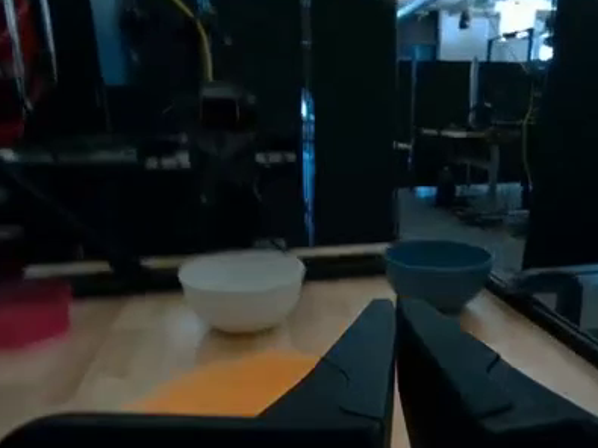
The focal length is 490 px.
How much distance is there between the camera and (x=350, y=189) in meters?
2.99

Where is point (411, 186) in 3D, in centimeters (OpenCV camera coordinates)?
(122.8, -40.3, 530.2)

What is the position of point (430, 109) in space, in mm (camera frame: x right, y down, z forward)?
(1382, -1193, 5069)

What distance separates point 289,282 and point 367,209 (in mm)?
2492

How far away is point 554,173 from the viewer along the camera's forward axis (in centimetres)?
339.1

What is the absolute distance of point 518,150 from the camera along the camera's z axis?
16.153ft

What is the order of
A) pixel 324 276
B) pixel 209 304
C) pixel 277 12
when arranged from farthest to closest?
pixel 277 12 > pixel 324 276 > pixel 209 304

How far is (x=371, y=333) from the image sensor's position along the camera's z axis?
82 mm

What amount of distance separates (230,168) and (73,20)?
7.232 ft

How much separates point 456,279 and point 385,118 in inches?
97.89

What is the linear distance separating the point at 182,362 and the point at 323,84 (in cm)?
249.8

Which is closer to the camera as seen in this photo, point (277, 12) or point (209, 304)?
point (209, 304)

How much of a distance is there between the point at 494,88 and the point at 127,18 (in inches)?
170.00

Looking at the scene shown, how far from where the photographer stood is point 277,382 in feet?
1.26

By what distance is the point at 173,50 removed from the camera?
1.43m

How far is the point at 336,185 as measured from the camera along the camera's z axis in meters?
2.97

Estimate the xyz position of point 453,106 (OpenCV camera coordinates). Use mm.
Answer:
(1620, -1227, 5051)

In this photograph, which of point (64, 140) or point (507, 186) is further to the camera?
point (507, 186)

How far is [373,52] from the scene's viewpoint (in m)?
2.86

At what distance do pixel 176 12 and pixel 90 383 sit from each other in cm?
119.4

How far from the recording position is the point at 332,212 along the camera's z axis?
9.795ft

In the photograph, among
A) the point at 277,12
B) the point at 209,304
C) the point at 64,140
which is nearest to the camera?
the point at 209,304

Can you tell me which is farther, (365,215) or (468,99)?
(468,99)
